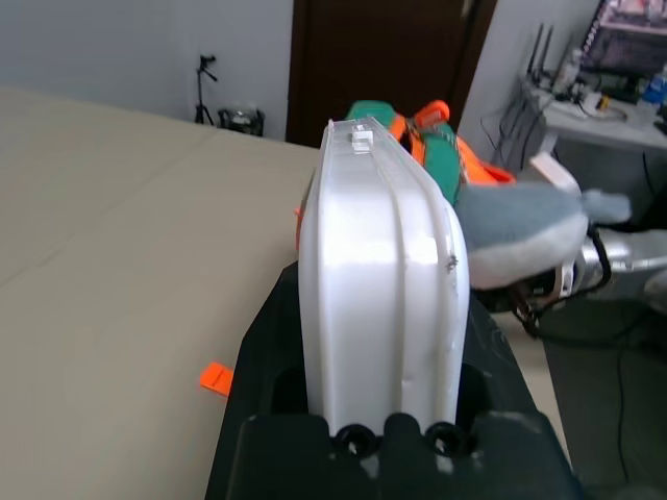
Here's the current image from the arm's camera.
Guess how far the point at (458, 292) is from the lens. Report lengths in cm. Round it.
7 cm.
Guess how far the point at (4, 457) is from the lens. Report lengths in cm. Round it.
29 cm.
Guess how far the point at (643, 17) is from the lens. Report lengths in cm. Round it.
158 cm.
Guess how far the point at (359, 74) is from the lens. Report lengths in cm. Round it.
220 cm.
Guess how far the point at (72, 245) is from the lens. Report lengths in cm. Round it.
48 cm.
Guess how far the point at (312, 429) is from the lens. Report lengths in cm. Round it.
6 cm.
